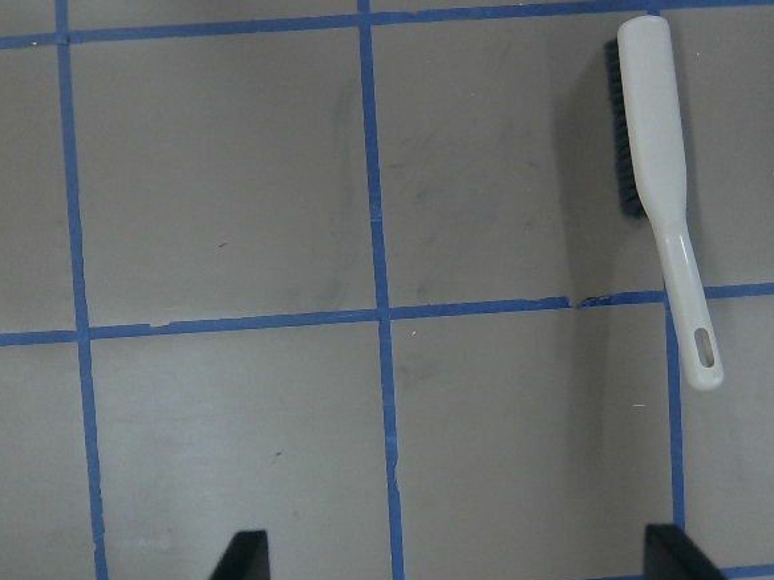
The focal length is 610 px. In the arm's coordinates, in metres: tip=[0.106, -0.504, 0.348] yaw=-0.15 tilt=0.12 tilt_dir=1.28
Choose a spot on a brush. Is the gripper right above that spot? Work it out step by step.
Brush: pixel (639, 59)
Spot straight below the gripper: (418, 400)
Gap right in the picture ≈ 0.167 m
Gap up in the picture ≈ 0.254 m
Picture right, in the arm's axes = (cos(yaw), sin(yaw)) = (cos(-0.15), sin(-0.15)) = (0.989, -0.149)
Picture up, in the arm's axes = (-sin(yaw), cos(yaw)) = (0.149, 0.989)
Move = gap right · picture right + gap up · picture up = 0.167 · (0.989, -0.149) + 0.254 · (0.149, 0.989) = (0.203, 0.226) m
Goal = tip + move = (0.106, -0.504) + (0.203, 0.226) = (0.309, -0.278) m
Length of the move = √(0.203² + 0.226²) = 0.304 m
Lined up (within 0.02 m)? 0.304 ≥ 0.02, so no
